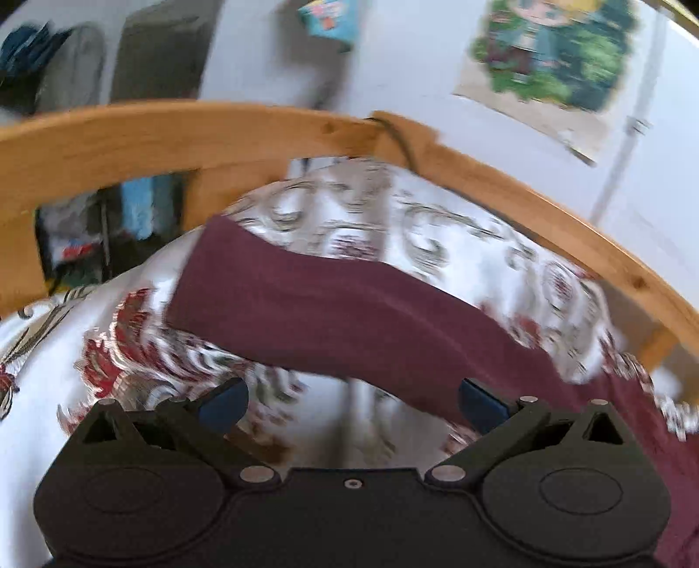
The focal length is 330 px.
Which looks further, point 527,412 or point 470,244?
point 470,244

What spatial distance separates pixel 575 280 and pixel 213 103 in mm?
459

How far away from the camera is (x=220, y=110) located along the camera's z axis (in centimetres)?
21.3

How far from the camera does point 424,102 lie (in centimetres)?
47.8

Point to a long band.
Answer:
(332, 306)

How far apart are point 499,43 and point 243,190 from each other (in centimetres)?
46.9

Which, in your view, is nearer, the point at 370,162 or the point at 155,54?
the point at 370,162

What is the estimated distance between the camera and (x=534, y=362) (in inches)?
10.64

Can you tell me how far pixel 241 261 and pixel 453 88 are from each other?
47.2 centimetres

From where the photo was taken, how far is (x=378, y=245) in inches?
9.95

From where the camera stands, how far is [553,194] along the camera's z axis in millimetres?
431

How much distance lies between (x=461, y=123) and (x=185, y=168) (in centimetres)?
43.8

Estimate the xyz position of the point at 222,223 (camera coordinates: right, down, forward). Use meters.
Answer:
(-0.090, -0.055, 0.207)

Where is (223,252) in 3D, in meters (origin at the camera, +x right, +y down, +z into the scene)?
(-0.085, -0.033, 0.200)

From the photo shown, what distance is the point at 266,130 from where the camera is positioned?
0.901ft

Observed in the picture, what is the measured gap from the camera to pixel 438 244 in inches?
11.29

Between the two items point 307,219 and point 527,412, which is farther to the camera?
point 307,219

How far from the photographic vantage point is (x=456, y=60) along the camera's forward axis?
16.36 inches
